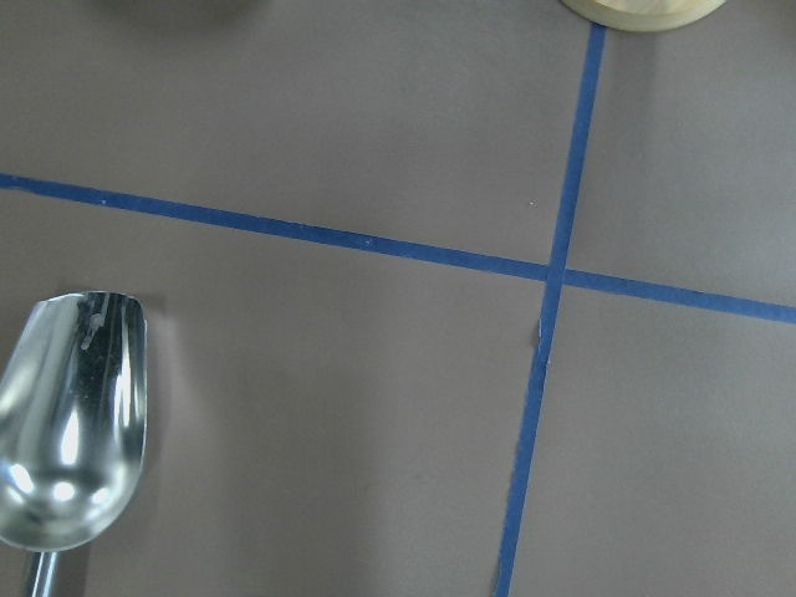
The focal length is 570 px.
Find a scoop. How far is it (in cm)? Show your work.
Pixel: (72, 384)
Opposite edges: (73, 294), (73, 547)
Apparent size = 547 − 294 = 253 px
Physical size ≈ 14.7 cm
Distance = focal length × physical size ÷ apparent size = 570 × 14.7 ÷ 253 = 33.1 cm
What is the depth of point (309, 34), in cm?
36.3
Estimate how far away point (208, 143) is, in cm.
36.4
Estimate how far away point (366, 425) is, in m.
0.36
